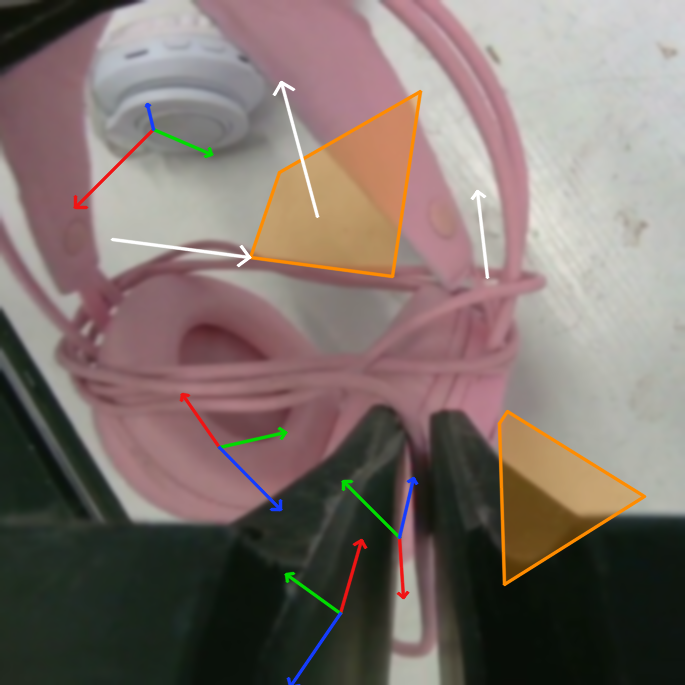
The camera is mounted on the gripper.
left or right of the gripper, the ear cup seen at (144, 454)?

Left.

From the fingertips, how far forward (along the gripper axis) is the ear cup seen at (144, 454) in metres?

Close to 0.027 metres.

